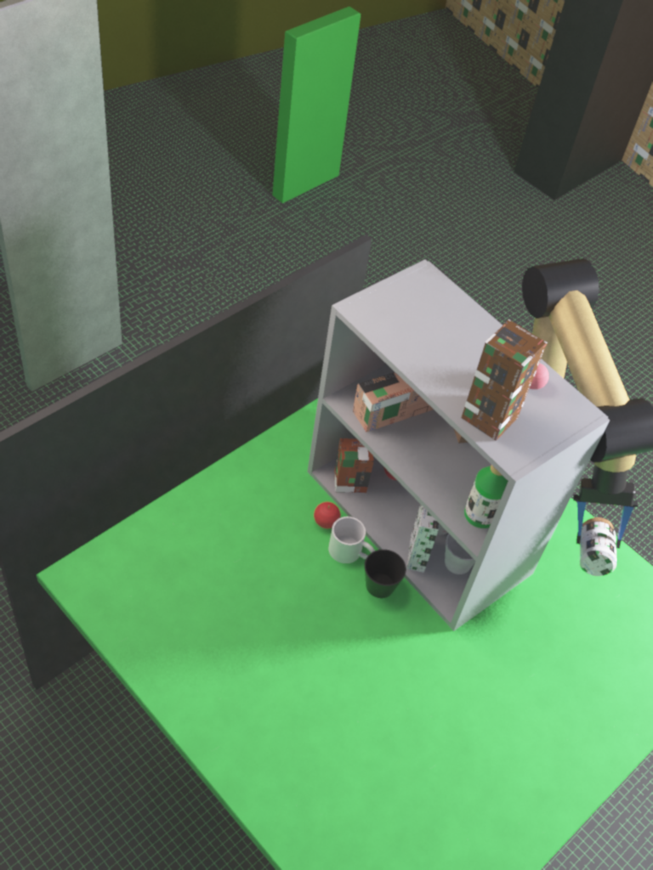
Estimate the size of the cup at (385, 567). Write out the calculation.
Physical size ≈ 10.3 cm
Edges: (385, 549), (385, 597)
Size in the image = 597 - 549 = 48 px
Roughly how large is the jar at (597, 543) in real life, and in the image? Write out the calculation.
Physical size ≈ 12.4 cm
Edges: (597, 517), (597, 576)
Size in the image = 576 - 517 = 59 px
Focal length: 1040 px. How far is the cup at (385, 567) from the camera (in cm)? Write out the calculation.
Distance from the camera = focal length * physical size / size in the image = 1040 * 10.3 / 48 = 223.2 cm
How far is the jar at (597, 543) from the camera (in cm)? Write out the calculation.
Distance from the camera = focal length * physical size / size in the image = 1040 * 12.4 / 59 = 218.6 cm
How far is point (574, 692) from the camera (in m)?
2.137
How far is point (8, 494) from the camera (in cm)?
219.1
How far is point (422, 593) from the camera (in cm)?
223.4
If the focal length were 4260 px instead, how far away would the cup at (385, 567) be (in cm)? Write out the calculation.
Distance from the camera = focal length * physical size / size in the image = 4260 * 10.3 / 48 = 914.1 cm
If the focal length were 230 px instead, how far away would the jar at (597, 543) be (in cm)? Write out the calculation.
Distance from the camera = focal length * physical size / size in the image = 230 * 12.4 / 59 = 48.3 cm
